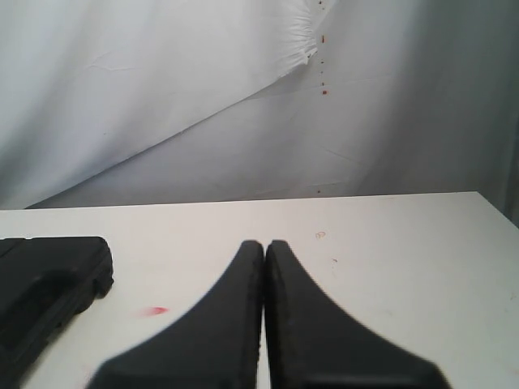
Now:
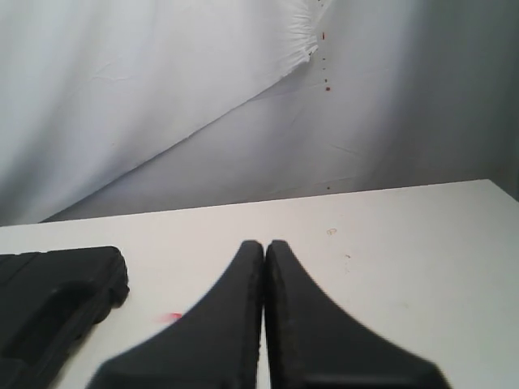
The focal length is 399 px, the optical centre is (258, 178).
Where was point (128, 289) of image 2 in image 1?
[112, 281]
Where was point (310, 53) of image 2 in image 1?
[309, 56]
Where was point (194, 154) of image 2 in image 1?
[187, 149]
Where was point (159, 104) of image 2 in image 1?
[154, 96]
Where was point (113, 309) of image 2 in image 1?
[95, 300]
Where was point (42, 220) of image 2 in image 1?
[28, 207]
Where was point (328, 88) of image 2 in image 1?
[324, 92]
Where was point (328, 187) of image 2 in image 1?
[319, 190]
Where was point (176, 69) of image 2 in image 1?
[174, 62]
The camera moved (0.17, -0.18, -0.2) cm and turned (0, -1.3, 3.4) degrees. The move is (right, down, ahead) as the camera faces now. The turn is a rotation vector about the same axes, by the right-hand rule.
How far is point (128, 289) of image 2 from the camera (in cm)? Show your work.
Same point in image 1: (112, 281)
Lens distortion: small
Without the rotation = (112, 281) rotated by (0, 1.3, -3.4) degrees = (128, 288)
Disparity in y = 288 - 289 = -1 px, too small to triangulate
Depth by eye ≈ 51.1 cm
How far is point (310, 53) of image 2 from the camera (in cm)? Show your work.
Same point in image 1: (309, 56)
Lens distortion: small
Without the rotation = (309, 56) rotated by (0, 1.3, -3.4) degrees = (311, 53)
Disparity in x = 311 - 310 = 1 px, too small to triangulate
Depth by eye ≈ 88.8 cm
